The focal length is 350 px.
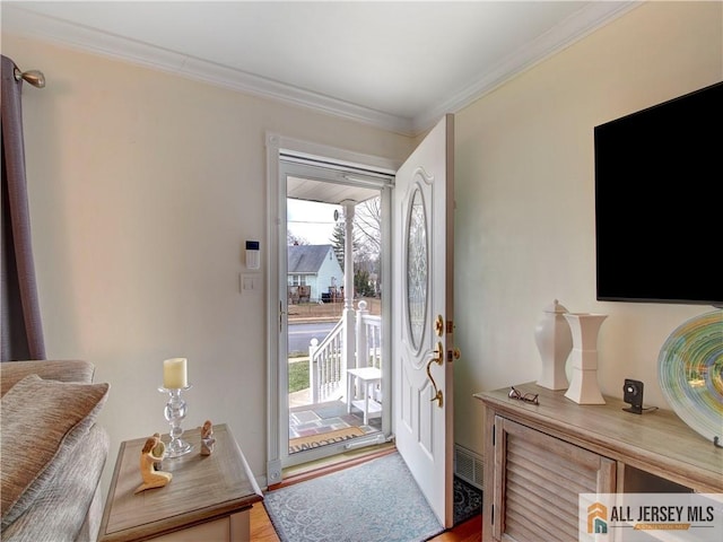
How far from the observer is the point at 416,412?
2074mm

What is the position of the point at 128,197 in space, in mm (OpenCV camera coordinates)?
(-1181, -375, 1786)

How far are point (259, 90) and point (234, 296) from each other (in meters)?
1.22

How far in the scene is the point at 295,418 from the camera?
96.0 inches

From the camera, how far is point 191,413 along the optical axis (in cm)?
191

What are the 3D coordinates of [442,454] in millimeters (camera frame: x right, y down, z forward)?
(392, 891, 1712)

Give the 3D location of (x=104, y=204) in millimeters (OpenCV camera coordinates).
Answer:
(-1265, -325, 1736)

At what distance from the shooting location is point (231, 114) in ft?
6.68

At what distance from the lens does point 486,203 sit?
206cm

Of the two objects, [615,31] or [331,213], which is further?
[331,213]

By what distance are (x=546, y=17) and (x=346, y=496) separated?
2589mm

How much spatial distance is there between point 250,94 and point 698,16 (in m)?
2.03

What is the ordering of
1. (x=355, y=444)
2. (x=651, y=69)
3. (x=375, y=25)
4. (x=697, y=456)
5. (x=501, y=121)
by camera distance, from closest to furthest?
(x=697, y=456) < (x=651, y=69) < (x=375, y=25) < (x=501, y=121) < (x=355, y=444)

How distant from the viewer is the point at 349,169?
2.52 meters

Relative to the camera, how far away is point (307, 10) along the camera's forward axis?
152cm

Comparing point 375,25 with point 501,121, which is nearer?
point 375,25

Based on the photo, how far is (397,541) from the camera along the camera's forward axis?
164cm

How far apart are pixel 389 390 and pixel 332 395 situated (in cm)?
44

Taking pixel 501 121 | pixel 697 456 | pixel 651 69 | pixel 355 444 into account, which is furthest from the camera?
pixel 355 444

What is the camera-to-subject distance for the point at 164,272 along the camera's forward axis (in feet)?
6.10

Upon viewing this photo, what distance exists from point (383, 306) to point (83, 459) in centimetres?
193

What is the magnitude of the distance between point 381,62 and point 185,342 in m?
1.84

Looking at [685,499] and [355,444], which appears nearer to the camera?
[685,499]
